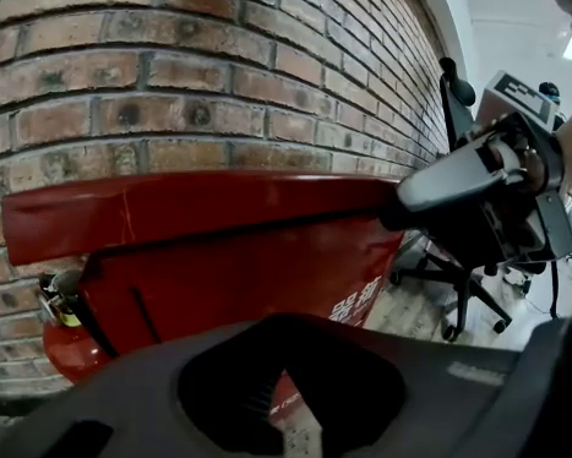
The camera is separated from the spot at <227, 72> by 8.3 in.
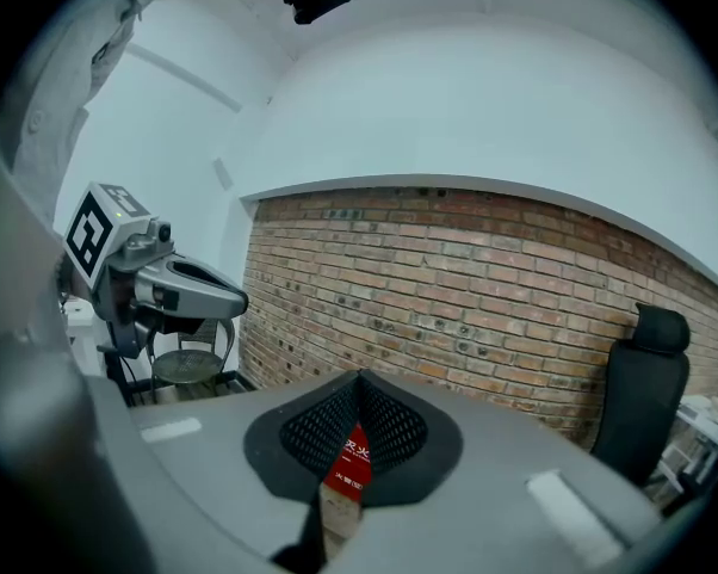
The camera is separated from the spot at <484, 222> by 22.7 in.
